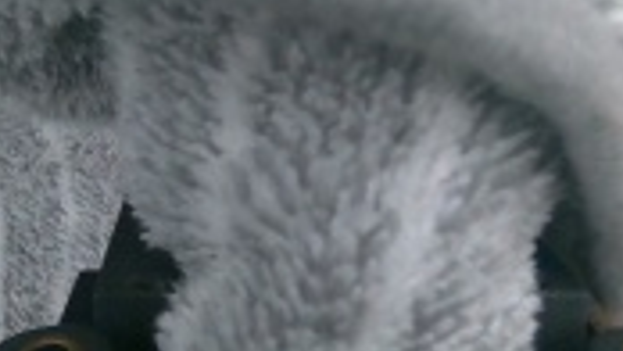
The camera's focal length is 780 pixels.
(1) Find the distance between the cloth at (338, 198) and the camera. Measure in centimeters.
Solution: Looks like 6.8 centimetres.
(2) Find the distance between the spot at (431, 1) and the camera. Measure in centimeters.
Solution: Looks like 6.4 centimetres.
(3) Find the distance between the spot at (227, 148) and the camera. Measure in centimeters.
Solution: Looks like 7.0 centimetres.
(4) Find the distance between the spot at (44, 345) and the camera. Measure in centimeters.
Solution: Looks like 7.3 centimetres.
